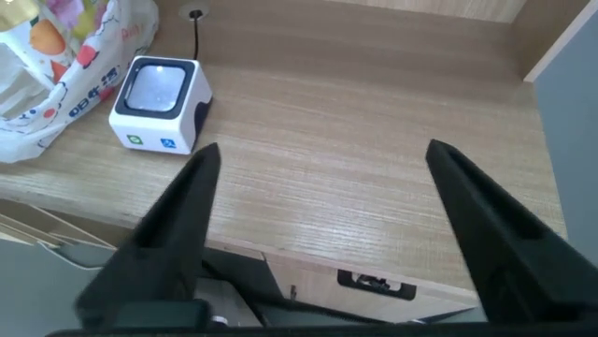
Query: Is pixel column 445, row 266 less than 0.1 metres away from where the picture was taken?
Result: No.
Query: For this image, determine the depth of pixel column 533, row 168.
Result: About 0.415 metres.
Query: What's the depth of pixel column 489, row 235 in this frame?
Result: About 0.089 metres.
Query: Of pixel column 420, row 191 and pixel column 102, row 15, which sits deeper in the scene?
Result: Pixel column 102, row 15.
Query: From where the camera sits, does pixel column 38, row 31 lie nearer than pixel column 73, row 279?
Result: Yes.
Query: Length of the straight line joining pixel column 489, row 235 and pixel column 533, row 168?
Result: About 0.421 metres.
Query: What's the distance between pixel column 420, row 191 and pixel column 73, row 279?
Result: About 1.184 metres.
